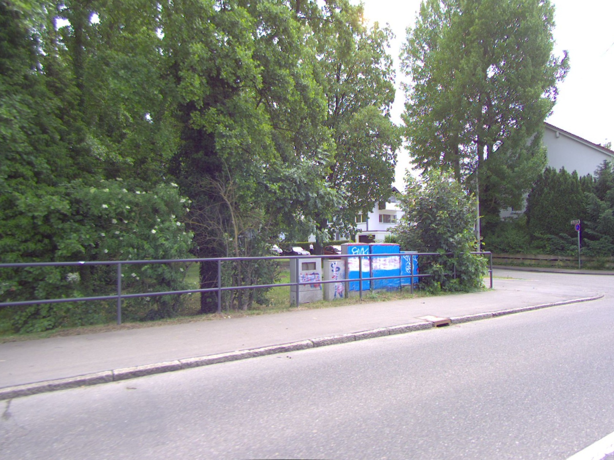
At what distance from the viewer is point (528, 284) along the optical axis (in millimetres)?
13245

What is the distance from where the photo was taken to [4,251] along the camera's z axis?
6426mm

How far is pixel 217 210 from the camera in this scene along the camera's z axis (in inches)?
409

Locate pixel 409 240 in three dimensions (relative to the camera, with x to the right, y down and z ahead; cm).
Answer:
(323, 30, 1206)

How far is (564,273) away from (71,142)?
21.2 metres

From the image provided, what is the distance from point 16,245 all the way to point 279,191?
207 inches

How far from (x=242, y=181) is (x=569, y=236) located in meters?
24.0

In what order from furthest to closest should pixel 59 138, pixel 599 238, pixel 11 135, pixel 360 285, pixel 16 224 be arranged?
1. pixel 599 238
2. pixel 360 285
3. pixel 59 138
4. pixel 16 224
5. pixel 11 135

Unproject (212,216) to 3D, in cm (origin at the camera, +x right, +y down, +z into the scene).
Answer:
(-228, -31, 898)

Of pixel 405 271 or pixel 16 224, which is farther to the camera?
pixel 405 271

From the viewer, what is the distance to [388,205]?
54581 mm

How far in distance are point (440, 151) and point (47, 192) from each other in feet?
123

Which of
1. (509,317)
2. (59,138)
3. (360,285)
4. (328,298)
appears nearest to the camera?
(59,138)

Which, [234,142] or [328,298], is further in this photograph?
[328,298]

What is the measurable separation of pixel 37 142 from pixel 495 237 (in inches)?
1115

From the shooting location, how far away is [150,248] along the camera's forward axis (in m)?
7.24

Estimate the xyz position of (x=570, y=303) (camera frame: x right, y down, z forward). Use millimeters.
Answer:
(6500, 1738, 9621)

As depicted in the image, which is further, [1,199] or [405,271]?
[405,271]

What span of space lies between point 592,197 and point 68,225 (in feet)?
89.2

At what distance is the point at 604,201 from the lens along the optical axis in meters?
23.3

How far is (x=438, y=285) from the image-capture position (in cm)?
1159

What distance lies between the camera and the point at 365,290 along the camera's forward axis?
10393mm

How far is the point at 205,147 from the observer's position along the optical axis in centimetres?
983
